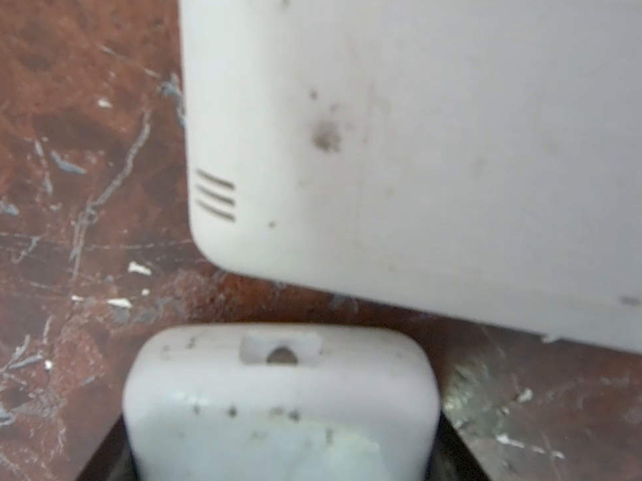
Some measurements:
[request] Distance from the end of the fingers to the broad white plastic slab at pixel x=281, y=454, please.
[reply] 2.0 centimetres
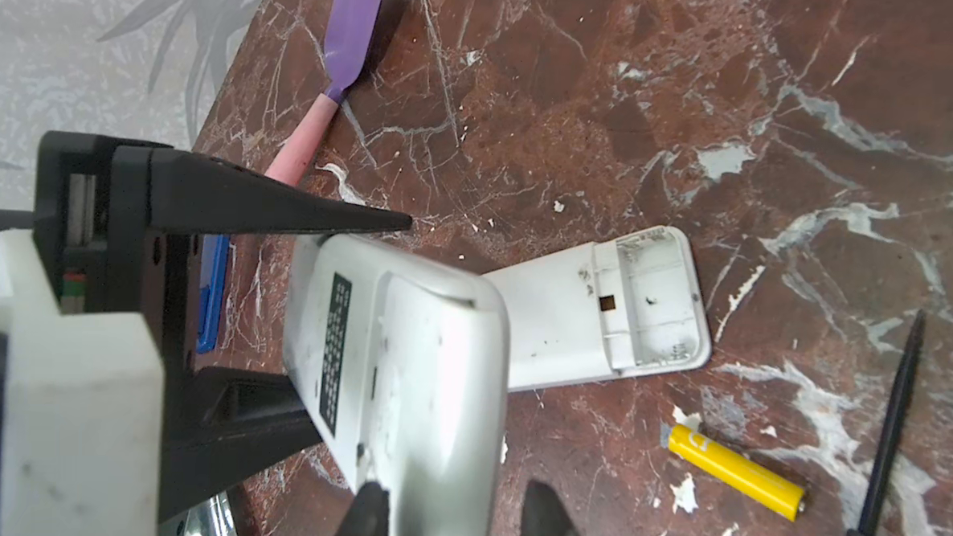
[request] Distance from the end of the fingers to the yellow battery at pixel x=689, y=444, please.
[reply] 14.1 centimetres
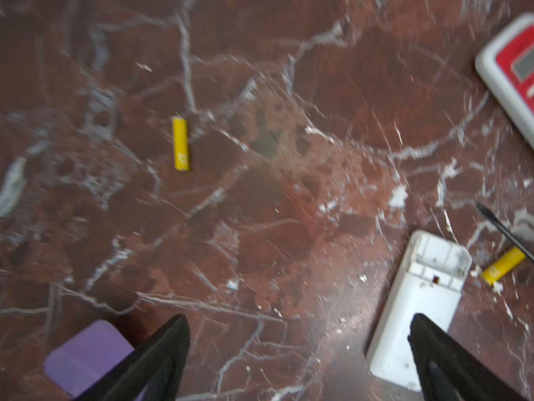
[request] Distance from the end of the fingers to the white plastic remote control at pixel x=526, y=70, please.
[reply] 25.9 centimetres
